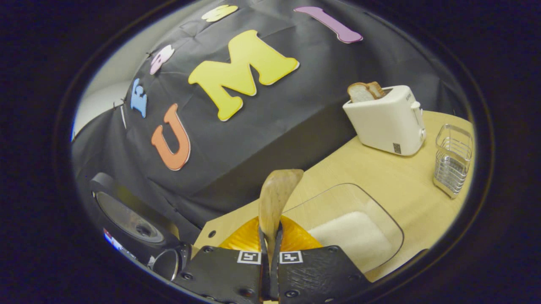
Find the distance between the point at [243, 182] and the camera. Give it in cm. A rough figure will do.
~62 cm.
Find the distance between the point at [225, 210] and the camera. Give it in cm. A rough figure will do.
~73 cm.
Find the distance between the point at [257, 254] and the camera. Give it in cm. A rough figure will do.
~7 cm.
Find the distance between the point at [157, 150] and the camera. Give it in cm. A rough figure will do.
~61 cm.
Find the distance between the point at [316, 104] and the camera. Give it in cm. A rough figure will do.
~43 cm.
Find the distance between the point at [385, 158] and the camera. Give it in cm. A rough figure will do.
~28 cm.
